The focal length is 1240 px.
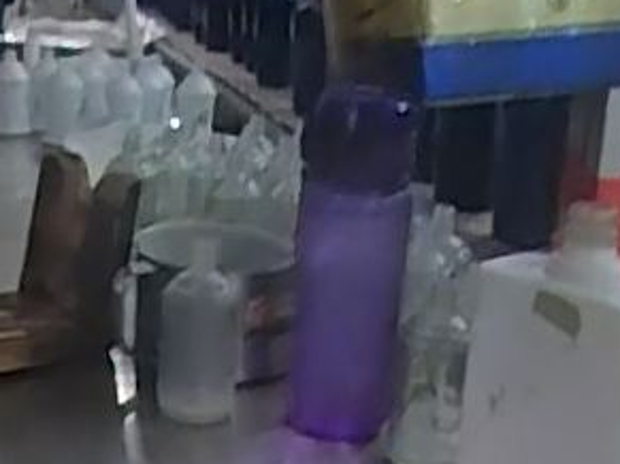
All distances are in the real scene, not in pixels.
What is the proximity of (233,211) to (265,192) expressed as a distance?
52 millimetres

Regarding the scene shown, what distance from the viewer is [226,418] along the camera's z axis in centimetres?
84.8

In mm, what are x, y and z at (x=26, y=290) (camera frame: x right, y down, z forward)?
(-231, 48, 994)

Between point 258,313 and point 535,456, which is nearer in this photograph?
point 535,456

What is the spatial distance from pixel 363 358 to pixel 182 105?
3.032 feet

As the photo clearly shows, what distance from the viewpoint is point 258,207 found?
3.761ft

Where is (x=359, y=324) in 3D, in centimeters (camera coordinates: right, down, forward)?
(3.3, 6.3, 84.6)

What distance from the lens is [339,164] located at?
83.2 centimetres

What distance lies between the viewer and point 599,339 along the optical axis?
0.619 m

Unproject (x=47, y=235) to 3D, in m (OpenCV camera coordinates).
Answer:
(-0.214, 0.003, 1.002)

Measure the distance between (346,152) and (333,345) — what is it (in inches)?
5.25

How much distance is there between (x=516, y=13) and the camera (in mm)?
602

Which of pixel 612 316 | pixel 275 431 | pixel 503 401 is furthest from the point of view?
pixel 275 431

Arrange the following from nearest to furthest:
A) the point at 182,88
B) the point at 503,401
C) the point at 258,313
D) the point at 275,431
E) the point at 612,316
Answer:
the point at 612,316 → the point at 503,401 → the point at 275,431 → the point at 258,313 → the point at 182,88

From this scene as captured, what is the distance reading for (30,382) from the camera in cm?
89.5

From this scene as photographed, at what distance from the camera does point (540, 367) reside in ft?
2.152

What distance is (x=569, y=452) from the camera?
2.114 ft

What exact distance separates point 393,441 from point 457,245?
0.191 meters

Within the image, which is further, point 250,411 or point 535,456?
point 250,411

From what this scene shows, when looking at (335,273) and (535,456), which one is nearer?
(535,456)

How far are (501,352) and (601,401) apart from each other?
63 millimetres

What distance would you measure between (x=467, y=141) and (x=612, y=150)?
0.457 metres

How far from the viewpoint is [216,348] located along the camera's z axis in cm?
85.6
